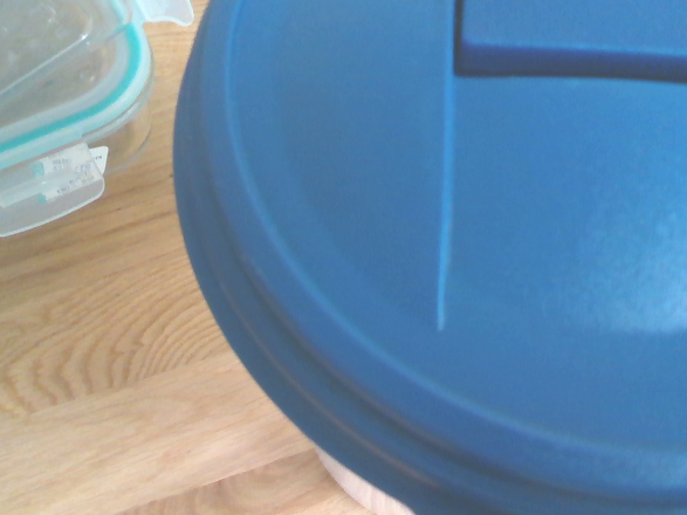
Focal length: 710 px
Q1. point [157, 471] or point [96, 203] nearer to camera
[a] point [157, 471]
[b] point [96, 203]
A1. [a] point [157, 471]

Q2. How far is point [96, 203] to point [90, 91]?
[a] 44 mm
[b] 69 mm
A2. [b] 69 mm

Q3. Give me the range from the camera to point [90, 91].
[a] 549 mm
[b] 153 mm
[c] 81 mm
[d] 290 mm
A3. [d] 290 mm

